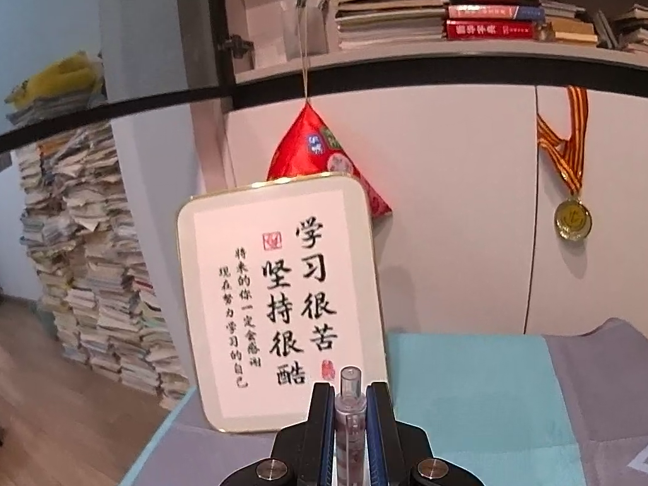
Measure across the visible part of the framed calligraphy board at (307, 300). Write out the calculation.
Real span ≈ 18.8 cm
Edges: (187, 316), (377, 291)
Apparent span = sqrt((377 - 187)^2 + (316 - 291)^2) = 192 px
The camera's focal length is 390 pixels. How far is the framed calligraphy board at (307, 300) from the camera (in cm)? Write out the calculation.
Distance = focal length * real span / apparent span = 390 * 18.8 / 192 = 38.2 cm
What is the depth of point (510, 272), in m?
0.593
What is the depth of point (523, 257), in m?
0.574
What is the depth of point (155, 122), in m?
0.594
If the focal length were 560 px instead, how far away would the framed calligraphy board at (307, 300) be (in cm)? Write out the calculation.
Distance = focal length * real span / apparent span = 560 * 18.8 / 192 = 54.8 cm
